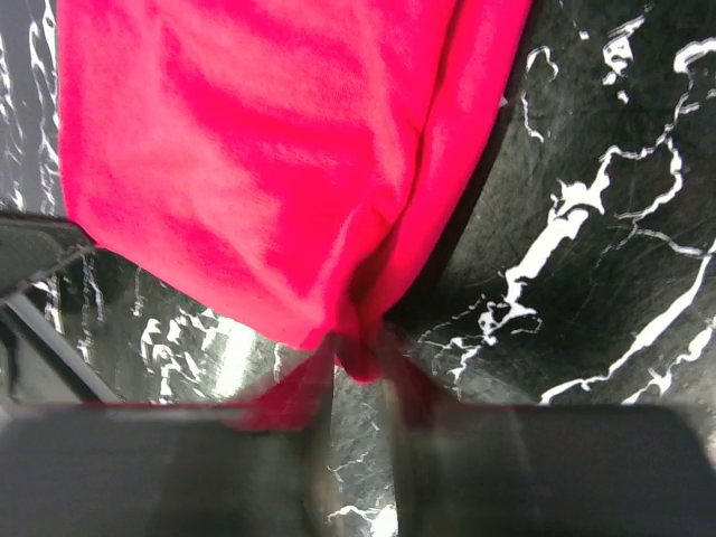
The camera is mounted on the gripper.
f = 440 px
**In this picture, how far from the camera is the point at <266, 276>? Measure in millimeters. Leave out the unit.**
159

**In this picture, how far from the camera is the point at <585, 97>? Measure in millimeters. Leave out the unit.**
109

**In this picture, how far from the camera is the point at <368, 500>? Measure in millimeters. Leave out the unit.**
190

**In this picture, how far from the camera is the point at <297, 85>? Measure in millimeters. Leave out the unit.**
139

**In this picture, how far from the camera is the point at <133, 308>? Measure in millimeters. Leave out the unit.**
247

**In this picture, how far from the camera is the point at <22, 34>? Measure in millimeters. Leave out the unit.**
230

